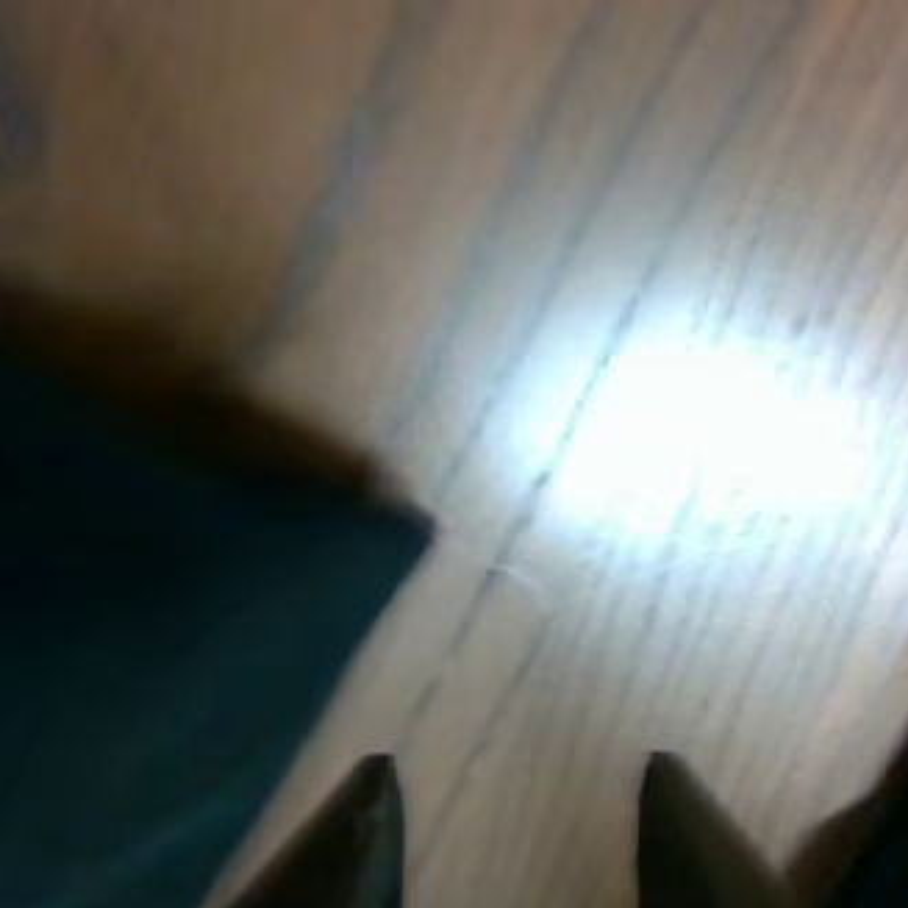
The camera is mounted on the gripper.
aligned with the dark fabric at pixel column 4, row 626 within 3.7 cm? No
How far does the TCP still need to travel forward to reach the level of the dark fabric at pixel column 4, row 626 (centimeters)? 4.2 cm
